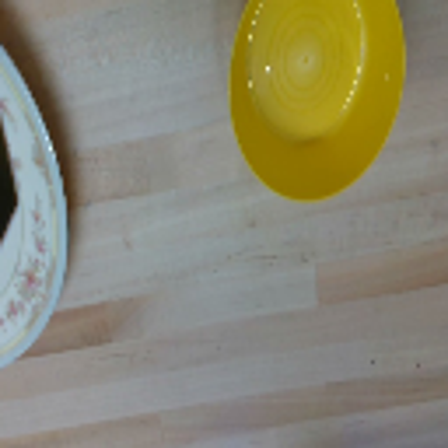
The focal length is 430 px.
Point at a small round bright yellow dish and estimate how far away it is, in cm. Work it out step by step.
Position in the image: (316, 85)
Endpoints: (232, 99), (400, 99)
Apparent size = 400 - 232 = 168 px
Actual size ~ 11.7 cm
Depth = focal length * actual size / apparent size = 430 * 11.7 / 168 = 29.9 cm
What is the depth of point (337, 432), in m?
0.456
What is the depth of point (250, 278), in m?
0.390
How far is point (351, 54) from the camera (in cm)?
32.1
